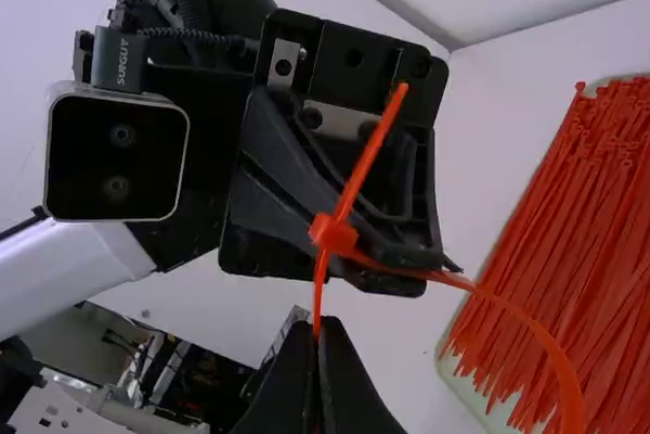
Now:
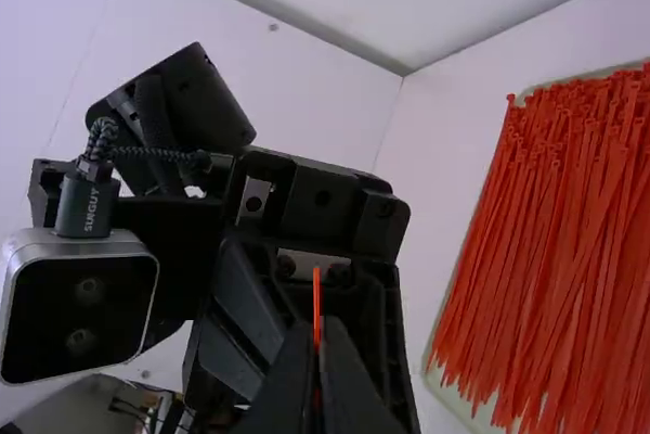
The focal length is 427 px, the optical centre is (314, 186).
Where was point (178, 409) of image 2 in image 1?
[168, 350]
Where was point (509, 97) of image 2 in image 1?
[578, 85]
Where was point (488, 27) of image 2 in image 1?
[560, 7]
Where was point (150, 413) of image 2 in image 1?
[140, 349]
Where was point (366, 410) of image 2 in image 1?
on the gripper
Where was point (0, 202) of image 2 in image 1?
[20, 119]
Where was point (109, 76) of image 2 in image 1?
hidden
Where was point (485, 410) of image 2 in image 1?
[503, 409]
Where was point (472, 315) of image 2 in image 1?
[501, 309]
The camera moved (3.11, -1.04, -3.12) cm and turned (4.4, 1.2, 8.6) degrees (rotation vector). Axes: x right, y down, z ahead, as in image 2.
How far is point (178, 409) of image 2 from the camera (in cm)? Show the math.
Match in image 1: (168, 350)
Lens distortion: small
Corrected for the turn = (168, 350) rotated by (-4.4, -1.2, -8.6) degrees = (182, 412)
Shift in x = 182 - 178 = 4 px, too small to triangulate
Estimated depth: about 165.5 cm
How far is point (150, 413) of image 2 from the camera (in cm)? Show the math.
Match in image 1: (140, 349)
Lens distortion: small
Corrected for the turn = (140, 349) rotated by (-4.4, -1.2, -8.6) degrees = (153, 416)
Shift in x = 153 - 150 = 3 px, too small to triangulate
Estimated depth: about 184.5 cm
